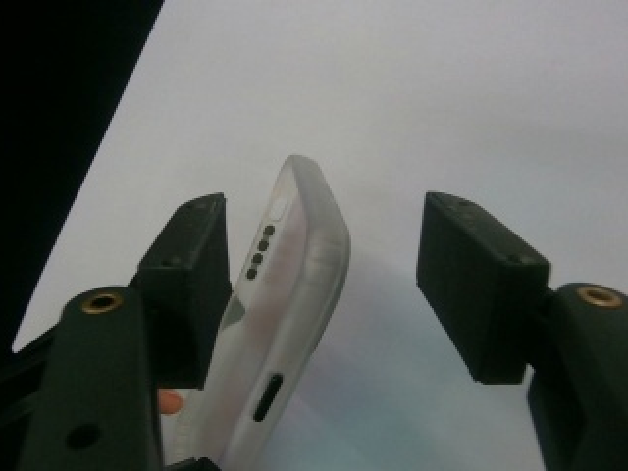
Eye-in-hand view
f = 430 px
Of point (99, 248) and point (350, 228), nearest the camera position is point (350, 228).
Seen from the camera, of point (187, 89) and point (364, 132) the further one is point (187, 89).
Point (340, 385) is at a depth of 21.6 centimetres.
